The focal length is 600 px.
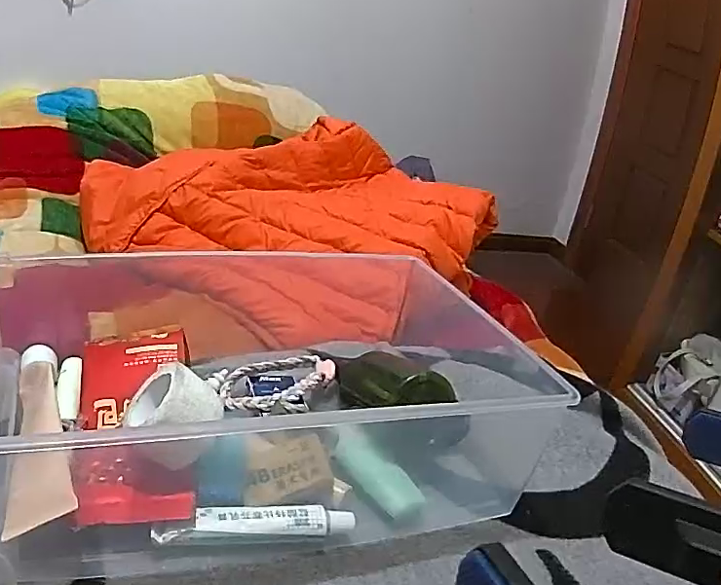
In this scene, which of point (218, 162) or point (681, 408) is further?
point (681, 408)

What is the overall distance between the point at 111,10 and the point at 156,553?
169.7 centimetres

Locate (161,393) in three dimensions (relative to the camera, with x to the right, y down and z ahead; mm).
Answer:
(-82, 41, 234)

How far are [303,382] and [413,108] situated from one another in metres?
1.910

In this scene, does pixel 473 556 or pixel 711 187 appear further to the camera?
pixel 711 187

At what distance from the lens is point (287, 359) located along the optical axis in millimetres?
369

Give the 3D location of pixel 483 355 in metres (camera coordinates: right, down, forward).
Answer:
(0.066, 0.032, 0.315)

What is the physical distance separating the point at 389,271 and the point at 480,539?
0.177 m

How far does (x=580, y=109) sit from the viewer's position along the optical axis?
2.415 m

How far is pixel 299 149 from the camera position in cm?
75.3

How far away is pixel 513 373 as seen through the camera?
11.50 inches

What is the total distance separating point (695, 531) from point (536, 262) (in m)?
2.592

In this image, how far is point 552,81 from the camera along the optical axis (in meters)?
2.284

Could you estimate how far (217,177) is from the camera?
0.670 meters

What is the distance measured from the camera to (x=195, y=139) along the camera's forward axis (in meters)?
0.921

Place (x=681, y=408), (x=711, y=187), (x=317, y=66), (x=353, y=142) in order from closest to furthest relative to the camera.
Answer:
1. (x=353, y=142)
2. (x=711, y=187)
3. (x=681, y=408)
4. (x=317, y=66)

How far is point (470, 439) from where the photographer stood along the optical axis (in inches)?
9.22

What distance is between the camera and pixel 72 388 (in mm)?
267

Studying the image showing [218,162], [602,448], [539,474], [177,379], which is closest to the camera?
[177,379]

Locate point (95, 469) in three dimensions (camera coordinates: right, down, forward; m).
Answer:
(-0.081, 0.054, 0.166)

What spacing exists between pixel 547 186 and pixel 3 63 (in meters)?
2.140

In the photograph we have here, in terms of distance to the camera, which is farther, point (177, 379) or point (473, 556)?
point (177, 379)

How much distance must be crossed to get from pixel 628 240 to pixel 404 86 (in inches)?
42.67
